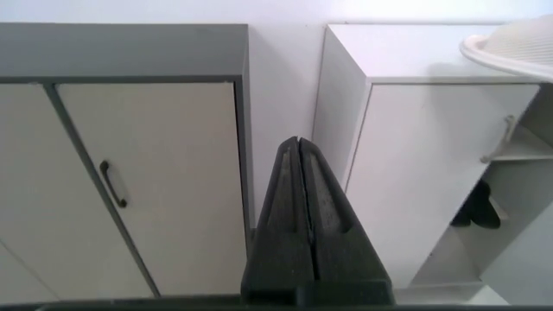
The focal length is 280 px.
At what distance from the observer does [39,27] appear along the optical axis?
1.784ft

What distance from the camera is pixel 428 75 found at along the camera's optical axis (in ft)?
1.30

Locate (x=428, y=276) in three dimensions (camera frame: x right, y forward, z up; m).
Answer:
(0.435, 0.808, -0.335)

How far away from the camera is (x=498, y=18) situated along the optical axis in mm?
605

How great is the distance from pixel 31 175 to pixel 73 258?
0.25 metres

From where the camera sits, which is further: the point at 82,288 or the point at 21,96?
the point at 82,288

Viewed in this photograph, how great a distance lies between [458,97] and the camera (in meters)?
0.41

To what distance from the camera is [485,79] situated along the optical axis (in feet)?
1.31

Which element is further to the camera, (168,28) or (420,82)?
(168,28)

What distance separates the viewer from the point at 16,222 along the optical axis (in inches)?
20.85

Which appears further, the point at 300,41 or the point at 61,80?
the point at 300,41

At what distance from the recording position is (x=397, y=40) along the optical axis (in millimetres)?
515

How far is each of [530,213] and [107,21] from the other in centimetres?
102.5

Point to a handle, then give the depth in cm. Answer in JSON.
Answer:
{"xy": [499, 142], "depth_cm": 47.0}

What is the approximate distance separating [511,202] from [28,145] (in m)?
1.01

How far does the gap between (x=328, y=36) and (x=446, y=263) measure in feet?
2.40

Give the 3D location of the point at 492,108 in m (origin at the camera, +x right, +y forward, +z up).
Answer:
(0.329, 0.428, 0.079)

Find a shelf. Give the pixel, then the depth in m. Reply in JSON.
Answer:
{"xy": [529, 155], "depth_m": 0.588}

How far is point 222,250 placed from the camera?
0.63m
